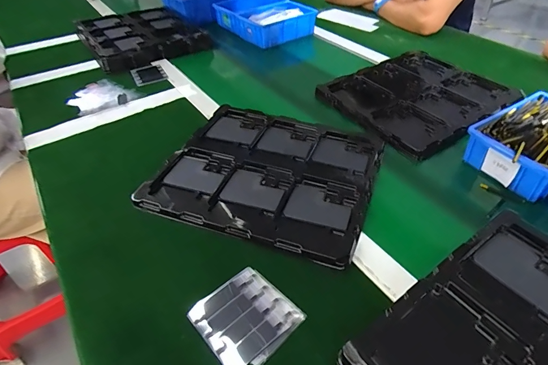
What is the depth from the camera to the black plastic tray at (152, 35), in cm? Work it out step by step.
Edges: (93, 55), (209, 33)
Actual size across the line of sight ≈ 31.0 cm
Size in pixels = √((209 - 93)² + (55 - 33)²) = 118 px
Focal length ≈ 350 px
Depth = focal length · actual size / size in pixels = 350 · 31.0 / 118 = 91.9 cm
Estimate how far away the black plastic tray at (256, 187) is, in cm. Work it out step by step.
Edges: (132, 193), (352, 258)
Actual size across the line of sight ≈ 36.3 cm
Size in pixels = √((352 - 132)² + (258 - 193)²) = 229 px
Depth = focal length · actual size / size in pixels = 350 · 36.3 / 229 = 55.5 cm
